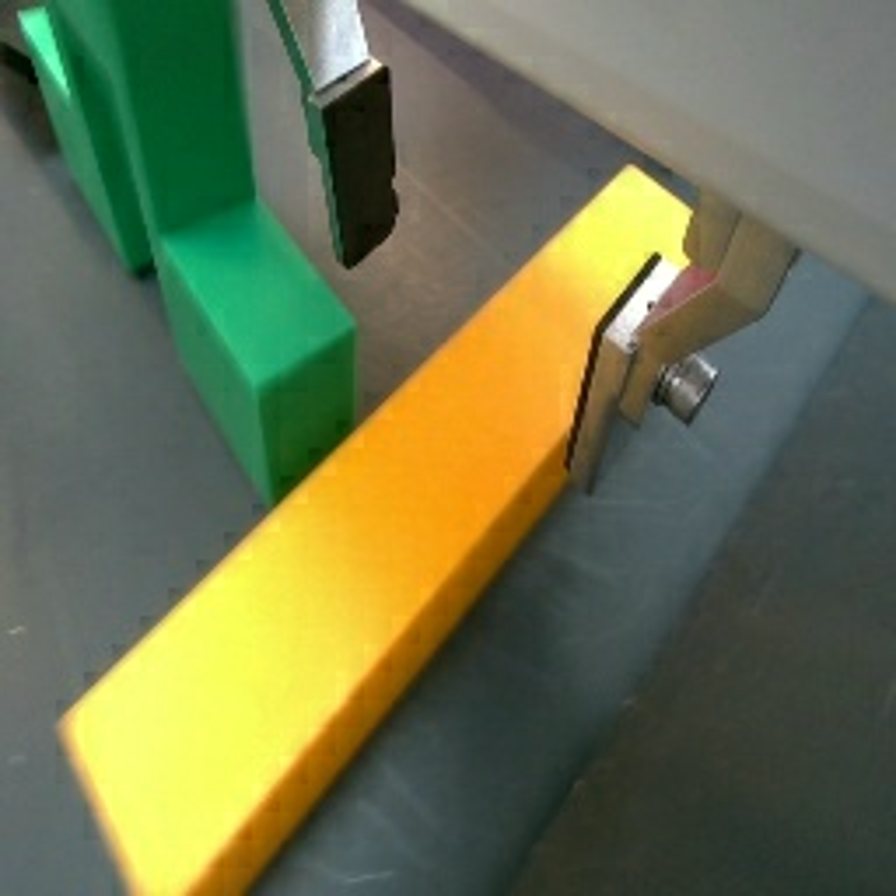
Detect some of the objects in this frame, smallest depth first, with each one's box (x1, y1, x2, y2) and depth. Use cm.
yellow rectangular block: [60, 168, 686, 896], 10.8 cm
green plastic block: [161, 203, 357, 500], 13.7 cm
green plastic block: [21, 7, 150, 270], 16.5 cm

